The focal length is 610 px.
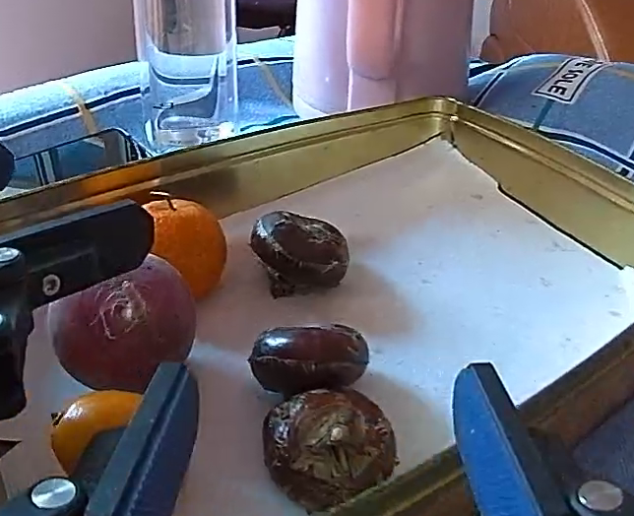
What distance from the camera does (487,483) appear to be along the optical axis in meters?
0.093

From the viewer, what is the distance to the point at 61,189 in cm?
25.1

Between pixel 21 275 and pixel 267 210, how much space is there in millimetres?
204

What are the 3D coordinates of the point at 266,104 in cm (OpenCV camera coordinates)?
(-4.1, -12.2, 47.2)

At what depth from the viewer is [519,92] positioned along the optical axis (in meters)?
0.435

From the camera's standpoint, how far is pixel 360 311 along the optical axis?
9.99 inches

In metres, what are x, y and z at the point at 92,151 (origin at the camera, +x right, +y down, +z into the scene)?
(-0.153, -0.071, 0.388)

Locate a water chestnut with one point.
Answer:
(329, 446)

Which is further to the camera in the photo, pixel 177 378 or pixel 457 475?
pixel 457 475

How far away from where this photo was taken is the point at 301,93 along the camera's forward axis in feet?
1.474

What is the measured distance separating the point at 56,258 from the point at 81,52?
6.103 feet

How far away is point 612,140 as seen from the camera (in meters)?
0.367

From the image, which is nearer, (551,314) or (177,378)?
(177,378)

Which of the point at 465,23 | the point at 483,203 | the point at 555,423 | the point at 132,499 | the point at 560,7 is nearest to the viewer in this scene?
the point at 132,499

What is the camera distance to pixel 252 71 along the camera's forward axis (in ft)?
1.593

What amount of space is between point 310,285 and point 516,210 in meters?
0.131

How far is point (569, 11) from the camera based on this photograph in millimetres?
1221

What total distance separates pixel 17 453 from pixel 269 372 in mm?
93
